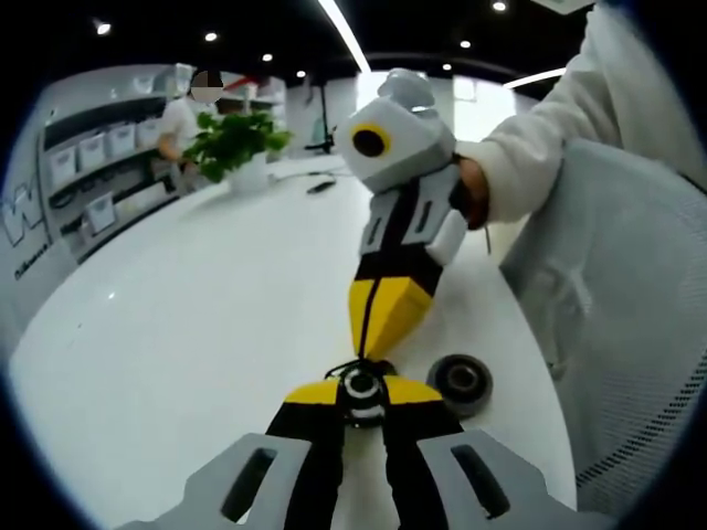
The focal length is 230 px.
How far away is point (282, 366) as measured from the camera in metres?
0.153

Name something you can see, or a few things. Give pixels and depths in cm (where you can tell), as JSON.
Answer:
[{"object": "small metal wheel", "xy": [361, 383], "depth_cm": 12.0}, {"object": "plant", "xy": [234, 141], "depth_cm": 54.6}, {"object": "mesh chair", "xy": [641, 330]}, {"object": "black rubber ring", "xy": [345, 366]}]

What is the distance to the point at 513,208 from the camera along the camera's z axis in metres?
0.191

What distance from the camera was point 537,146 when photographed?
0.551 feet

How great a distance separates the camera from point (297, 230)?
0.363 m

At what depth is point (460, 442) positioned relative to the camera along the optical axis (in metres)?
0.051

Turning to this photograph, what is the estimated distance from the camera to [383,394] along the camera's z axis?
0.097 meters

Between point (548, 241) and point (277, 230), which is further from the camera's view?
point (277, 230)

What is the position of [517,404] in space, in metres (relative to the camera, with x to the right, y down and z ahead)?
(0.105, 0.087, 0.110)

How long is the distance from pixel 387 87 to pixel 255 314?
0.721 ft

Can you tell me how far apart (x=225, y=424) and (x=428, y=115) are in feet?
0.811

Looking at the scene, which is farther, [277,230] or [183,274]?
[277,230]

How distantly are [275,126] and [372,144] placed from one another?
2.157ft

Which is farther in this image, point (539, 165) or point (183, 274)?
point (183, 274)

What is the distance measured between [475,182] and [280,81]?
15.715 ft

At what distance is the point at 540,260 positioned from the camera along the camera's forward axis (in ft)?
0.683

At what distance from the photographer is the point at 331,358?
16.0 centimetres

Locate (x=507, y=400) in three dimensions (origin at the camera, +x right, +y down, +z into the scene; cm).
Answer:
(9.8, 8.4, 11.4)
